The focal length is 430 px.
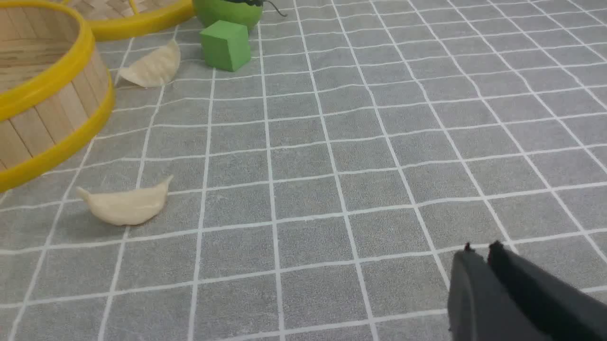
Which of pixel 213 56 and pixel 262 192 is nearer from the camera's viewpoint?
pixel 262 192

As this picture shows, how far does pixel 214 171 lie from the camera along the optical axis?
0.33m

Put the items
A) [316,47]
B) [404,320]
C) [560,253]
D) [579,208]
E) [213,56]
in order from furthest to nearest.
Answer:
[316,47], [213,56], [579,208], [560,253], [404,320]

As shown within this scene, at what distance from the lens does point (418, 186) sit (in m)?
0.31

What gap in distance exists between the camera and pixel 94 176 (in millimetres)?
327

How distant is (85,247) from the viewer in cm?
27.9

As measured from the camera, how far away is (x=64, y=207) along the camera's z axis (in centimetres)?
30.3

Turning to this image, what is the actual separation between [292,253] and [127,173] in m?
0.15

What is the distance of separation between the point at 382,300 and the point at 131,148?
236mm

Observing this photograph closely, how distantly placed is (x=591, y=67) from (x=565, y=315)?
441mm

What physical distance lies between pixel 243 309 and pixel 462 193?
0.17m

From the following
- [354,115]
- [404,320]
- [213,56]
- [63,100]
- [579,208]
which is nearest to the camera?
[404,320]

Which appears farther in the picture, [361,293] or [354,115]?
[354,115]

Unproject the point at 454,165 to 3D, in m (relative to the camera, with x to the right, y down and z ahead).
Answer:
(0.109, -0.010, 0.329)

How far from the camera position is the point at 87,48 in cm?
35.4

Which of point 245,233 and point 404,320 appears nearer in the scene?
point 404,320

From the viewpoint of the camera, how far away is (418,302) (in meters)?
0.24

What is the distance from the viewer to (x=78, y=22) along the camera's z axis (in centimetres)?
38.4

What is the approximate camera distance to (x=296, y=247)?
27.4 cm

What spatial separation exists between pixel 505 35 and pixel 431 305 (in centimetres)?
37.2

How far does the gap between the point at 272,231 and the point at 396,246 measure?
0.08 m

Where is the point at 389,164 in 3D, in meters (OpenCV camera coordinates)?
(0.059, -0.011, 0.331)

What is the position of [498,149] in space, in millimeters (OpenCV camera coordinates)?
(147, -23, 341)
